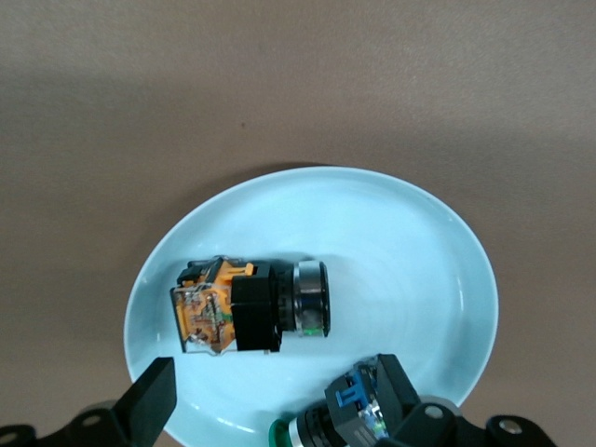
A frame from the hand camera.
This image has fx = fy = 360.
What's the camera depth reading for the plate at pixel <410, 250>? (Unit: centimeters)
18
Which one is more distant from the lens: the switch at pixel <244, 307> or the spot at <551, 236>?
spot at <551, 236>
